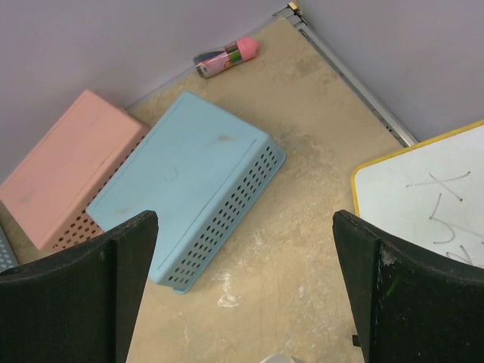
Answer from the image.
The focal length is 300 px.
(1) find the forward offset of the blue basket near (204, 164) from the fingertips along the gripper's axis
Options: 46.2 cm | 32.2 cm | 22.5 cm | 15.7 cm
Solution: 22.5 cm
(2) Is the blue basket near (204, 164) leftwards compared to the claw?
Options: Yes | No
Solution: Yes
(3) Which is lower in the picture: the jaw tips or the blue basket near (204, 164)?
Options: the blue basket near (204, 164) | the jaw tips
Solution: the jaw tips
